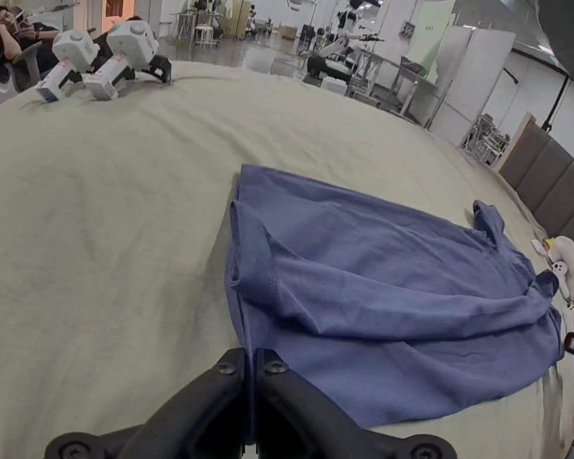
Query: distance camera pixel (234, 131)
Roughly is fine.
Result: It's roughly 39 centimetres from the lens.
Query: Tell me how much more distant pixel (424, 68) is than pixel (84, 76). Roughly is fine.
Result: By about 229 centimetres.
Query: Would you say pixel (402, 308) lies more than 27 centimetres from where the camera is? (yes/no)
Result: No.
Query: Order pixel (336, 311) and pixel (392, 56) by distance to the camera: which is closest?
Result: That would be pixel (336, 311).
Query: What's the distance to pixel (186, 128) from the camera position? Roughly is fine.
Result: Roughly 36 centimetres from the viewpoint.
